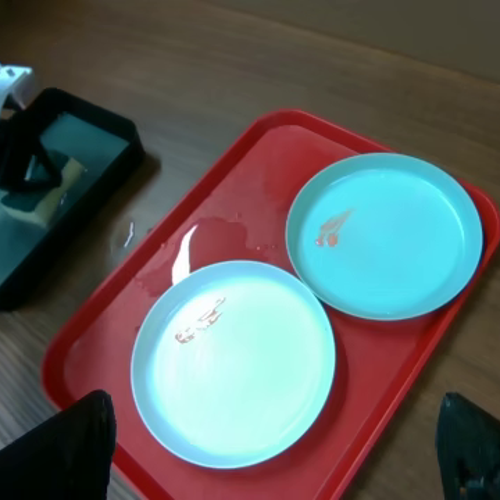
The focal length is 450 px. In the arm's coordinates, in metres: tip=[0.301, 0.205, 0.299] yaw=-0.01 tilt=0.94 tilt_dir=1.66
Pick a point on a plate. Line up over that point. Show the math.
Plate: at (234, 346)
Going straight down, the gripper lands at: (324, 473)
Offset right in the image ~ -0.079 m
Offset up in the image ~ 0.106 m
Image right, in the arm's axes = (cos(yaw), sin(yaw)) = (cos(-0.01), sin(-0.01)) = (1.000, -0.010)
Image up, in the arm's axes = (-sin(yaw), cos(yaw)) = (0.010, 1.000)
Move = offset right * image right + offset up * image up = -0.079 * (1.000, -0.010) + 0.106 * (0.010, 1.000) = (-0.078, 0.107) m
Goal = tip + move = (0.301, 0.205) + (-0.078, 0.107) = (0.223, 0.312) m
Length of the move = sqrt((-0.078)**2 + 0.107**2) = 0.132 m
Lined up before the move (within 0.02 m)? 0.132 >= 0.02, so no
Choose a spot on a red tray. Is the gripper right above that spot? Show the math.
Red tray: at (238, 203)
Going straight down, the gripper lands at: (324, 473)
Offset right in the image ~ -0.084 m
Offset up in the image ~ 0.267 m
Image right, in the arm's axes = (cos(yaw), sin(yaw)) = (cos(-0.01), sin(-0.01)) = (1.000, -0.010)
Image up, in the arm's axes = (-sin(yaw), cos(yaw)) = (0.010, 1.000)
Move = offset right * image right + offset up * image up = -0.084 * (1.000, -0.010) + 0.267 * (0.010, 1.000) = (-0.081, 0.268) m
Goal = tip + move = (0.301, 0.205) + (-0.081, 0.268) = (0.220, 0.473) m
Length of the move = sqrt((-0.081)**2 + 0.268**2) = 0.280 m
Lined up (within 0.02 m)? 0.280 >= 0.02, so no
